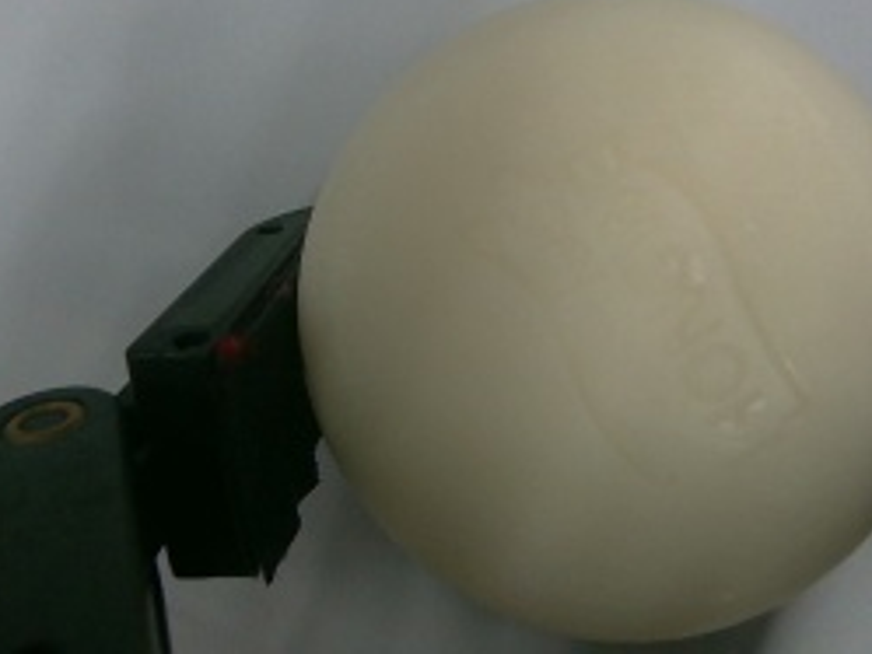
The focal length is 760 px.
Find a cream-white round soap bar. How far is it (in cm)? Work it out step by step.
Position in the image: (625, 295)
Endpoints: (397, 90), (852, 545)
Apparent size = √((852 − 397)² + (545 − 90)²) = 643 px
Real size ≈ 5.7 cm
Depth = focal length × real size ÷ apparent size = 760 × 5.7 ÷ 643 = 6.7 cm
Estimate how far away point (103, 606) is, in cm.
4.8
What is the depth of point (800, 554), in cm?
6.3
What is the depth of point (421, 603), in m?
0.11
